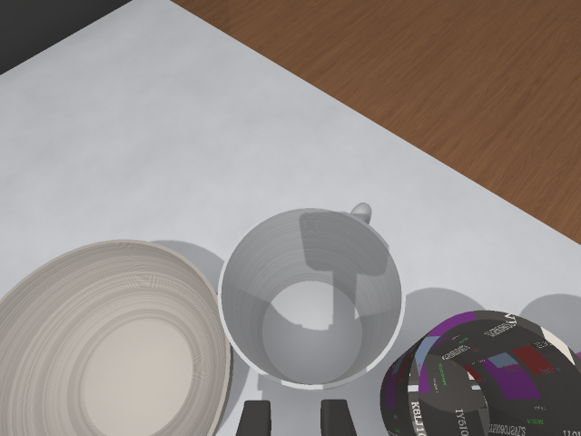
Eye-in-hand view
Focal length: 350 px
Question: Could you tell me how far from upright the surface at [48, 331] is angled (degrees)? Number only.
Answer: 37

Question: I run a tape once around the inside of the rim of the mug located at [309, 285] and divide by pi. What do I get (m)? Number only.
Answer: 0.09

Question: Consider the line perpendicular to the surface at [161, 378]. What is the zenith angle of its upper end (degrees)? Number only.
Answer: 0

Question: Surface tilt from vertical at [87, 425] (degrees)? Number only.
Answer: 54

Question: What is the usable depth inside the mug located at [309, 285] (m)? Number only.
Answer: 0.12

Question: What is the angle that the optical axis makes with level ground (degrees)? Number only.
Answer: 62

